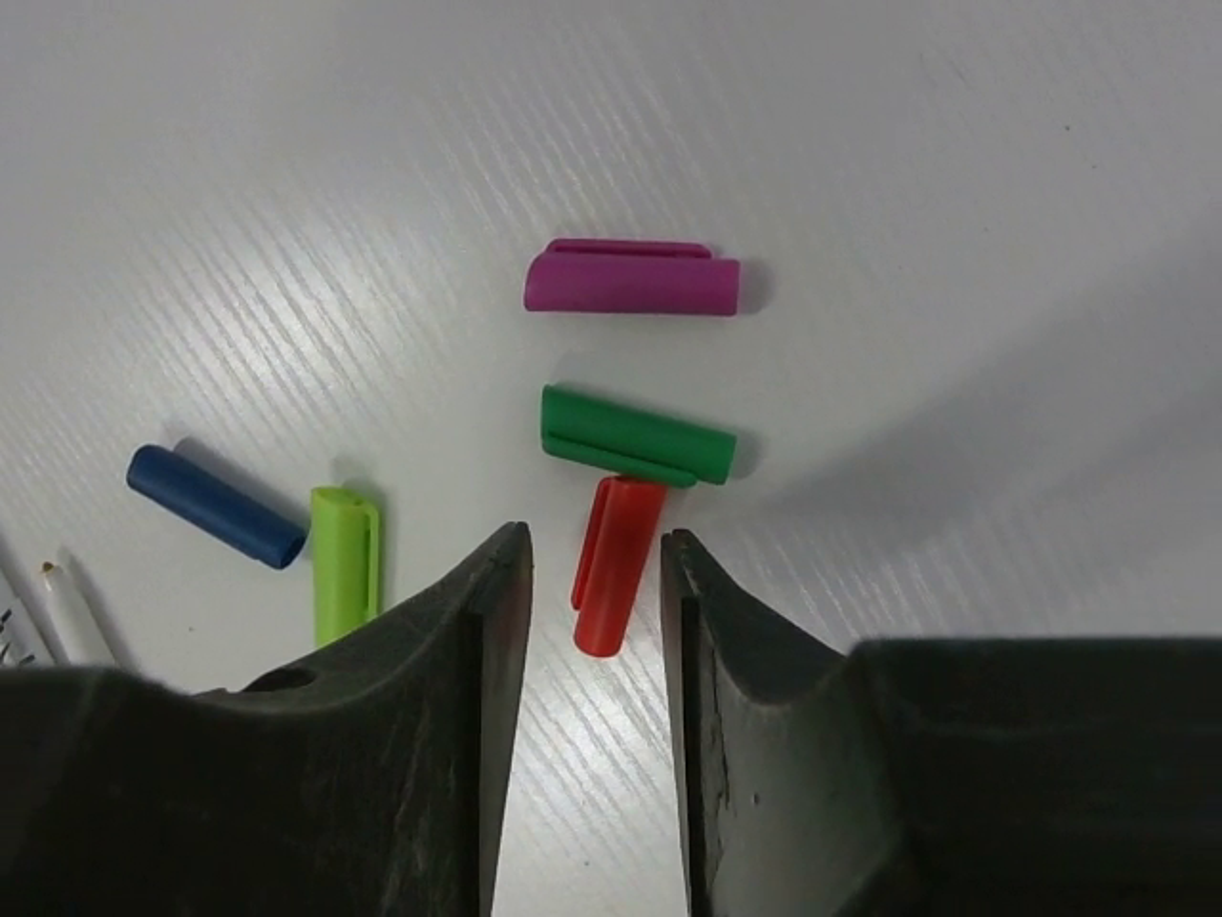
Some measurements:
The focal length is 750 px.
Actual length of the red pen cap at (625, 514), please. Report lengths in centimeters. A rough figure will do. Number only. 4
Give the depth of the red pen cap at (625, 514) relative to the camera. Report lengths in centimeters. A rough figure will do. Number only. 16
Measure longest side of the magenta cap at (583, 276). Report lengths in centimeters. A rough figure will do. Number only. 4
